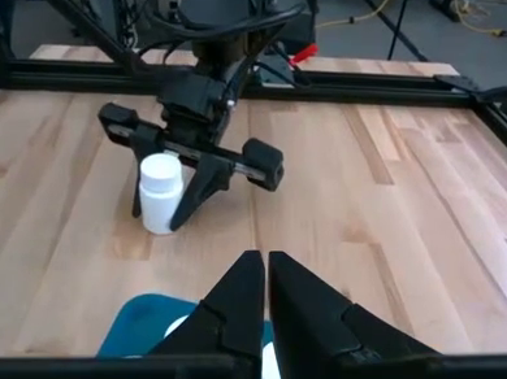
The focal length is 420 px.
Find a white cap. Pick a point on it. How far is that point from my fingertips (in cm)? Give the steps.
Where the fingertips would meet: at (275, 272), depth ≈ 10.9 cm
White cap: at (160, 165), depth ≈ 37.8 cm
Forward = object depth - fingertip depth = 37.8 - 10.9 = 26.9 cm
Right of the fingertips ≈ -7.6 cm
Down from the fingertips ≈ -5.0 cm
Distance = sqrt(forward^2 + right^2 + down^2) = sqrt(26.9^2 + (-7.6)^2 + (-5.0)^2) = 28.4 cm
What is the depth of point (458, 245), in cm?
41.4
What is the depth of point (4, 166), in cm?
47.6
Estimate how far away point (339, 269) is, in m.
0.385
